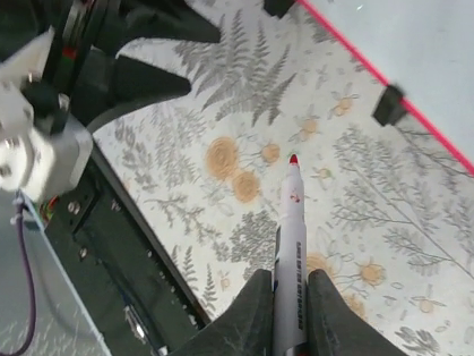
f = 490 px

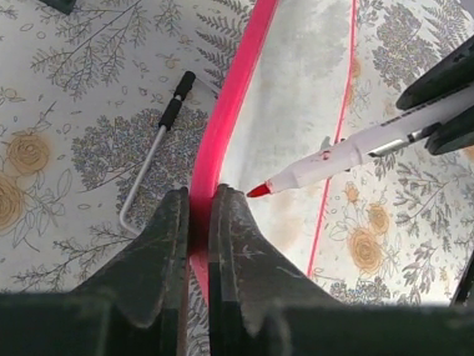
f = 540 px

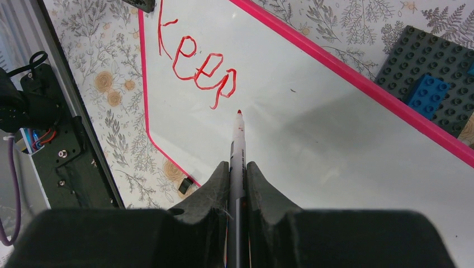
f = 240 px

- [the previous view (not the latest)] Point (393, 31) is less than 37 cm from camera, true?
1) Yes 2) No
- 2) No
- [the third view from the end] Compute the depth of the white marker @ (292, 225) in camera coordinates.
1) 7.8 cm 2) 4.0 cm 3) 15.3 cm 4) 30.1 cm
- 3) 15.3 cm
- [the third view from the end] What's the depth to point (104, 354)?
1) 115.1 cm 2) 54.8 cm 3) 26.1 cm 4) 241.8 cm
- 2) 54.8 cm
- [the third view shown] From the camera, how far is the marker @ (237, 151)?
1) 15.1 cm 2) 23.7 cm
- 1) 15.1 cm
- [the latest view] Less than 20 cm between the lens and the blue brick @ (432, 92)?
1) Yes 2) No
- 2) No
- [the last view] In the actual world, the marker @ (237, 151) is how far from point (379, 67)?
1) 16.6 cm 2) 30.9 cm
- 2) 30.9 cm
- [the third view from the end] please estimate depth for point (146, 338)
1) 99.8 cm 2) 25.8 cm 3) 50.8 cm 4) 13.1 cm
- 3) 50.8 cm
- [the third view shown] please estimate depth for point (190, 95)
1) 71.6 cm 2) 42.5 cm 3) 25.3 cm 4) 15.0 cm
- 3) 25.3 cm
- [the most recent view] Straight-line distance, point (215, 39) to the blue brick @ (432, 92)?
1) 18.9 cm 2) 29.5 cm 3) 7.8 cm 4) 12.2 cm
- 2) 29.5 cm
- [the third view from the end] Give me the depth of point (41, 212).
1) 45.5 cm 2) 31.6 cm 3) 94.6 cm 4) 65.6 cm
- 4) 65.6 cm
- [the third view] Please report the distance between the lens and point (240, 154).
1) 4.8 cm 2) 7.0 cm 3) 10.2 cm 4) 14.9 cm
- 4) 14.9 cm
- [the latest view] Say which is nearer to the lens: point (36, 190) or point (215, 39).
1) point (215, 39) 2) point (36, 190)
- 1) point (215, 39)
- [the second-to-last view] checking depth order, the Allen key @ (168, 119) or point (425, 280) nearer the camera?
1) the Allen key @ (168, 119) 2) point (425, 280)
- 1) the Allen key @ (168, 119)
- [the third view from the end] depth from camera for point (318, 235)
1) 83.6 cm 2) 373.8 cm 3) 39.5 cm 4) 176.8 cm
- 3) 39.5 cm
